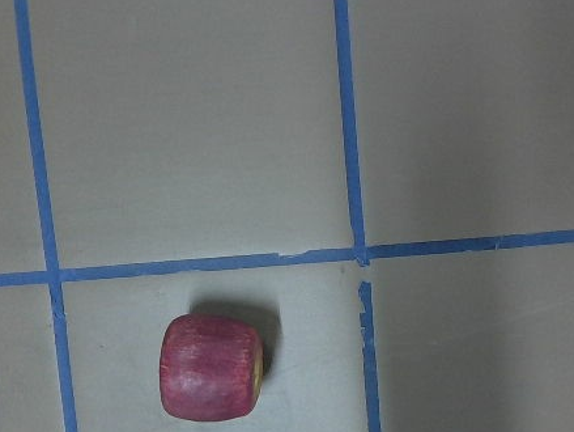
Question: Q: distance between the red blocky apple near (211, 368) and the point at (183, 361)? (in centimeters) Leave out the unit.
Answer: 1.9

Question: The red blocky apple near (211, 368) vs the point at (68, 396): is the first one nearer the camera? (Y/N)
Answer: Y

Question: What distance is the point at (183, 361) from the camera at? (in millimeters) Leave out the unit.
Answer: 406

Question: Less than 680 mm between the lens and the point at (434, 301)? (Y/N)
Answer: Y

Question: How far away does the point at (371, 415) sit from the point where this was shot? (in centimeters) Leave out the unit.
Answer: 46.0

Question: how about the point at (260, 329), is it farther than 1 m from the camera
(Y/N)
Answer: N

